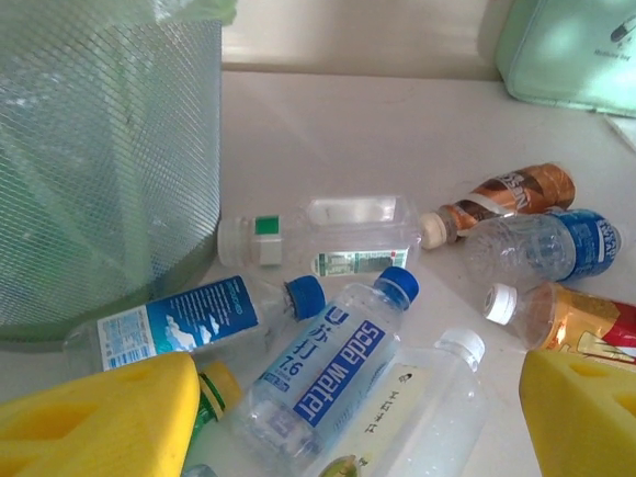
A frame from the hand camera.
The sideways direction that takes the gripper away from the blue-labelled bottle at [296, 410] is right.
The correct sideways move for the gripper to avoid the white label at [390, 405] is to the left.
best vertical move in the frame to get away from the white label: up
